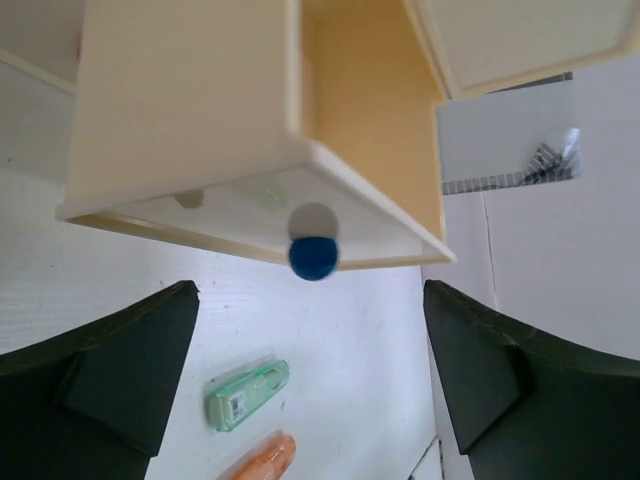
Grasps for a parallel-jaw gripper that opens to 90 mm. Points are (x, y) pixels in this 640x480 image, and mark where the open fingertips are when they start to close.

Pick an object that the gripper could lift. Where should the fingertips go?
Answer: [[247, 356], [257, 418]]

